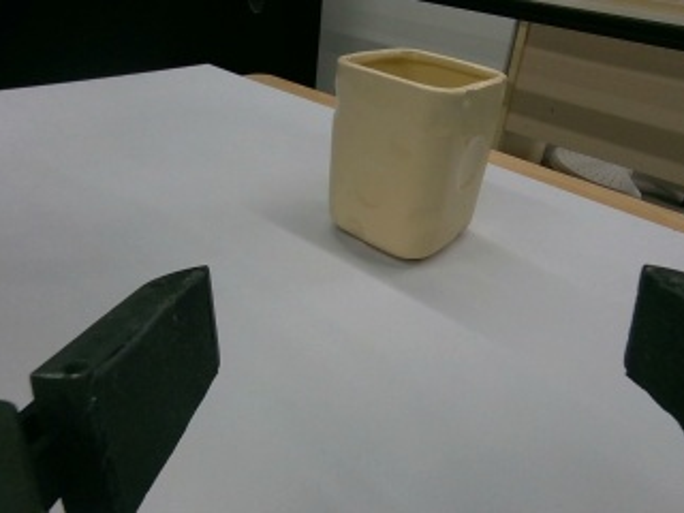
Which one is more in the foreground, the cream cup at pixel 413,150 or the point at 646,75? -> cream cup at pixel 413,150
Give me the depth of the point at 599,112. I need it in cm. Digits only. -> 127.7
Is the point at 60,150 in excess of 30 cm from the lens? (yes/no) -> Yes
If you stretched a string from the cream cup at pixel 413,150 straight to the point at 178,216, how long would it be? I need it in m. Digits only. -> 0.169
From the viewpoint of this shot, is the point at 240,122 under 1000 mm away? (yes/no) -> Yes
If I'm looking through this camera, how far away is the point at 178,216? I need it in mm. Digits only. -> 322
